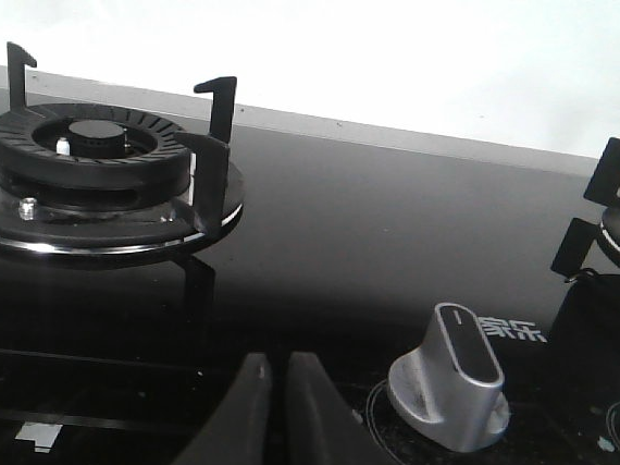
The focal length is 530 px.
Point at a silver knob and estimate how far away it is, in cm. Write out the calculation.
Location: (454, 377)
Endpoints: (421, 433), (489, 343)
Apparent size = sqrt((489 - 421)^2 + (433 - 343)^2) = 113 px
True size: about 3.7 cm
Distance from the camera = focal length * true size / apparent size = 530 * 3.7 / 113 = 17.4 cm
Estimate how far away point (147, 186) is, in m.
0.29
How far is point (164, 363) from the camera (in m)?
0.20
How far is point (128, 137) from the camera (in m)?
0.35
